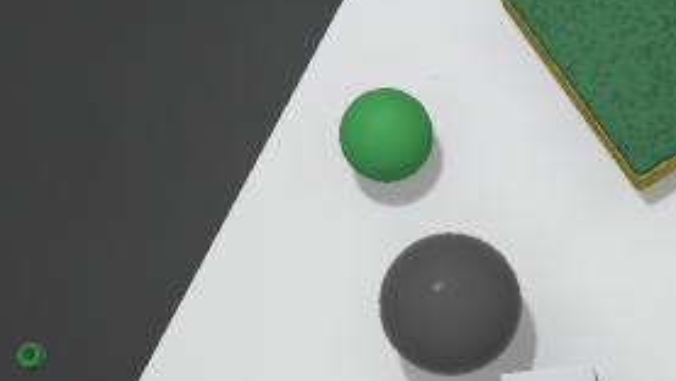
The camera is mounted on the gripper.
which farther the spot at <316, 372> vs the ball @ <450, 304>	spot at <316, 372>
viewer distance to the spot at <30, 316> (centimetres)	47.5
nearer item, the spot at <330, 52> vs the spot at <638, 221>	spot at <638, 221>
depth of the sponge @ <640, 37> (centimetres)	40.4
measured depth of the spot at <262, 164> (centimetres)	46.5
lens-to-spot at <42, 194> distance (centimetres)	49.4
the spot at <596, 67> z distance from camera (centimetres)	40.6
